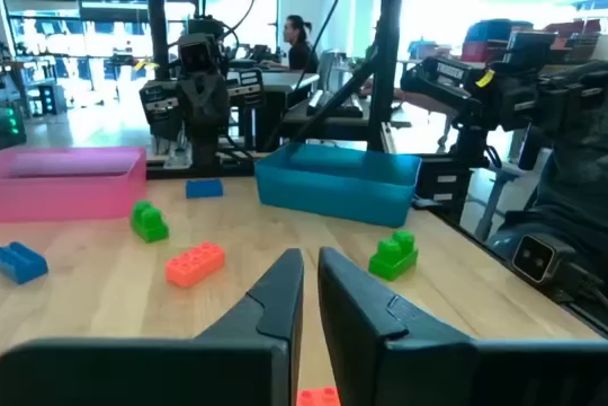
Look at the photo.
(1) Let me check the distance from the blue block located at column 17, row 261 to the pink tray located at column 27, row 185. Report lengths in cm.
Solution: 15.8 centimetres
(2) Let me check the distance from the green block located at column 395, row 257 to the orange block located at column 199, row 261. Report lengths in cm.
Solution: 22.0 centimetres
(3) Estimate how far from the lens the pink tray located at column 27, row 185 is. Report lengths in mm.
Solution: 508 millimetres
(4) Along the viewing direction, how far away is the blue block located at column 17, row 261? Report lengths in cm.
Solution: 39.6 centimetres
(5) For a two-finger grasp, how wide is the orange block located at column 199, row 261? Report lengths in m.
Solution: 0.035 metres
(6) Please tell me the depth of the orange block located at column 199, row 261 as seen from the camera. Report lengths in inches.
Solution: 16.0 inches
